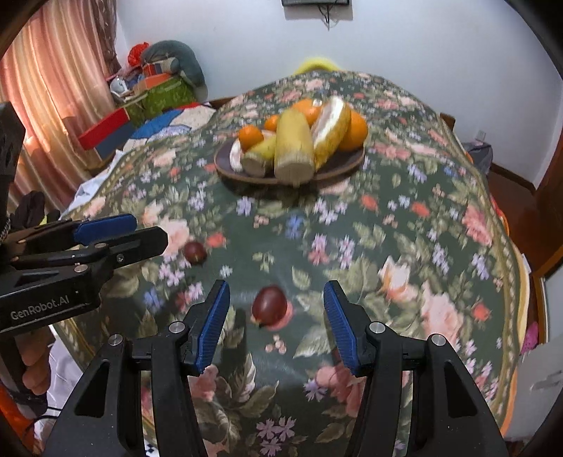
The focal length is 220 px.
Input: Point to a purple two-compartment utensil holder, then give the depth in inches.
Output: no purple two-compartment utensil holder visible
Input: is there a dark plate here
Yes or no?
Output: yes
